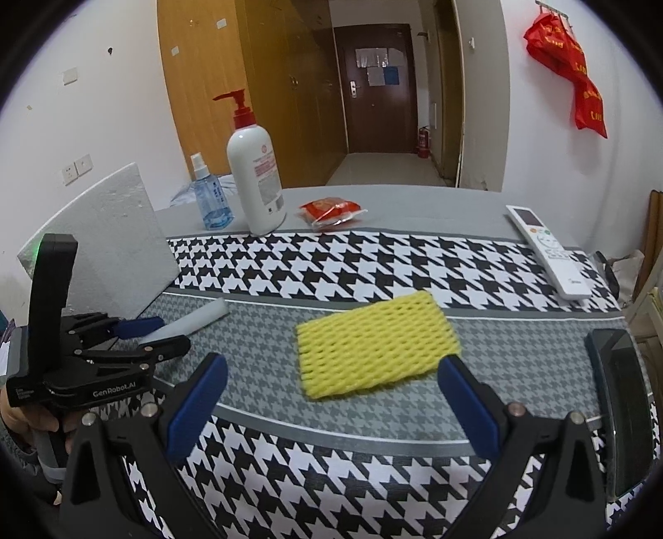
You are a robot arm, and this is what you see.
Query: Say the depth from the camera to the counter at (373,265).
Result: About 0.257 m
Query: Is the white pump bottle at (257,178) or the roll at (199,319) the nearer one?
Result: The roll
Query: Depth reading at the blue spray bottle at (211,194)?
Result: About 0.345 m
